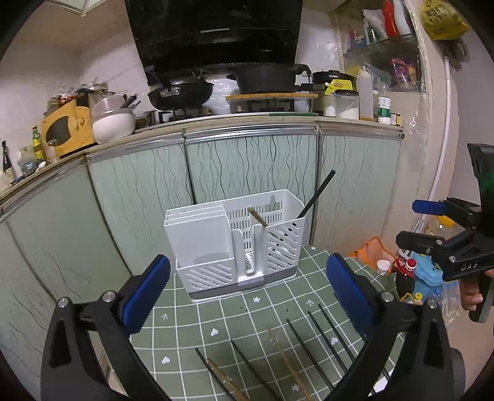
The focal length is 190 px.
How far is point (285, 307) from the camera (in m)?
0.330
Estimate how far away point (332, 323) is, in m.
0.279
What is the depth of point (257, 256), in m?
0.339
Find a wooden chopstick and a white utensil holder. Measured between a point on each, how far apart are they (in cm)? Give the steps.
Wooden chopstick: pixel (275, 340), depth ≈ 26.4 cm
White utensil holder: pixel (223, 252), depth ≈ 32.5 cm
Difference in the image plane ≈ 17.4 cm
Depth difference = 32.5 − 26.4 = 6.1 cm
Total distance = √(difference in the image plane² + depth difference²) = √(17.4² + 6.1²) = 18.4 cm
